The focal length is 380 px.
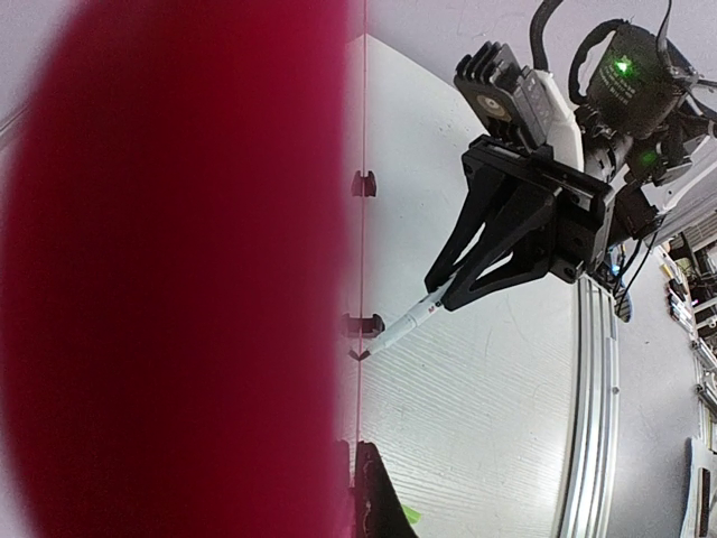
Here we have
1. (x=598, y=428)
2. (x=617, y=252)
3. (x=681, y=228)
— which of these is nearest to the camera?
(x=598, y=428)

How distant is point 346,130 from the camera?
43.6 centimetres

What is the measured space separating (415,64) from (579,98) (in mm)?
454

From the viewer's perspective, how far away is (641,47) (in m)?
0.152

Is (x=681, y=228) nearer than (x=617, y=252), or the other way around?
(x=617, y=252)

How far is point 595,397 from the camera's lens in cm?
41.1

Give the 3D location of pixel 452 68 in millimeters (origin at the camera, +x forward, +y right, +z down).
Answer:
(627, 191, -357)

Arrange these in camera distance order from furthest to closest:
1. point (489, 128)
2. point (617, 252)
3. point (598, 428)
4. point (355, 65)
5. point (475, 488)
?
1. point (617, 252)
2. point (355, 65)
3. point (598, 428)
4. point (475, 488)
5. point (489, 128)

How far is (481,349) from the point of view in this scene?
380 millimetres

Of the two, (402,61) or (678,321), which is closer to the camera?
(402,61)

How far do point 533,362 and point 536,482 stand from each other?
141 millimetres

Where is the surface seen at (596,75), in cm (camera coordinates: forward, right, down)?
(19.0, 15.9, -12.0)

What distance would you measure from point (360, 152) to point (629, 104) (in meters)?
0.306

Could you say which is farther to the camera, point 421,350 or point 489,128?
point 421,350

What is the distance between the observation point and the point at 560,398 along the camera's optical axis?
39.8 centimetres

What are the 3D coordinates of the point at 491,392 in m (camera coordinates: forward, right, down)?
(0.360, 0.147, 0.135)

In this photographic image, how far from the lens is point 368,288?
0.356 m

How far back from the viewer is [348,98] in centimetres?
46.2

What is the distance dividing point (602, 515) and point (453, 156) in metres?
0.528

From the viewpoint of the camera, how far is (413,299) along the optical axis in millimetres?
372

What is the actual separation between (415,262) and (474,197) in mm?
187

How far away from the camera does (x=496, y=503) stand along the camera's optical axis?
0.303 metres

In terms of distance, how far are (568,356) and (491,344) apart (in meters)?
0.147
